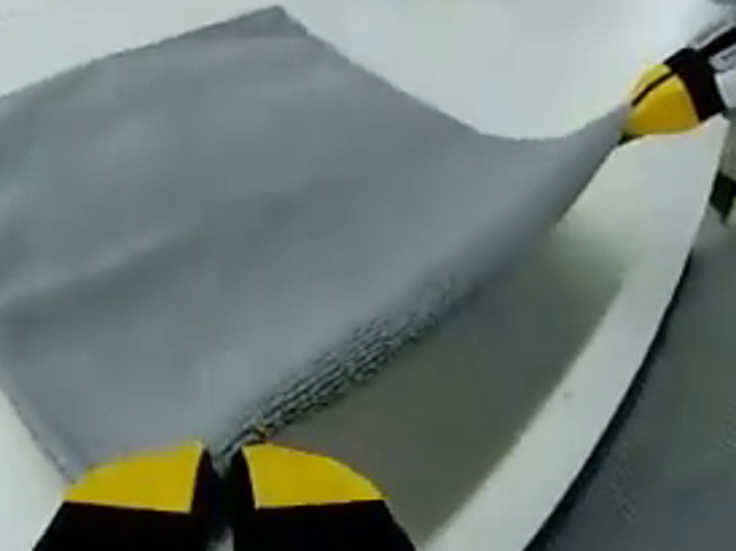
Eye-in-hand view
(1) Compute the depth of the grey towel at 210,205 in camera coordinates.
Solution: about 27.9 centimeters
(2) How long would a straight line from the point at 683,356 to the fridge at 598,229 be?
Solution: no fridge visible
